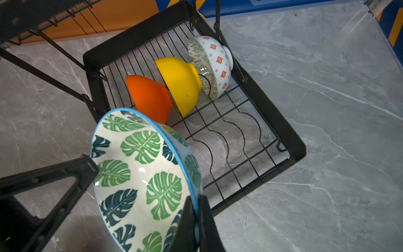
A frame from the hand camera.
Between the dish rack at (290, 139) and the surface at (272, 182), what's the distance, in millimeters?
83 millimeters

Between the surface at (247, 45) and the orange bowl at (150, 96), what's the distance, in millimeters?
284 millimeters

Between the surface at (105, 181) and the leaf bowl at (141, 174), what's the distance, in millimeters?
35 millimeters

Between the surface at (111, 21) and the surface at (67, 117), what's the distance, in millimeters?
308 millimeters

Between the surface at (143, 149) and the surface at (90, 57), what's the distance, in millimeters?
318 millimeters

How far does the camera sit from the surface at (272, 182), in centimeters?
25.9 centimeters

